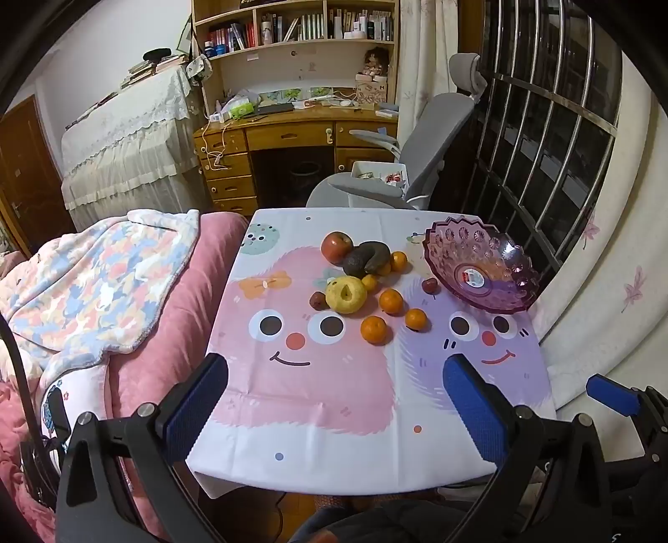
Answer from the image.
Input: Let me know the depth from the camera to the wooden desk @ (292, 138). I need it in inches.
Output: 48.4 inches.
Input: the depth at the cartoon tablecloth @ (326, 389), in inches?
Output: 15.2 inches.
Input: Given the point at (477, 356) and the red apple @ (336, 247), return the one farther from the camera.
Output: The red apple @ (336, 247).
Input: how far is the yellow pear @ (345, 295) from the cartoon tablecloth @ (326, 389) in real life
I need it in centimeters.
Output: 16.4 centimeters.
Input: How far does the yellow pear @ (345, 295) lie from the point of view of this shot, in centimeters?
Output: 44.9 centimeters.
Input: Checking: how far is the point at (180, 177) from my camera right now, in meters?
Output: 1.302 meters.
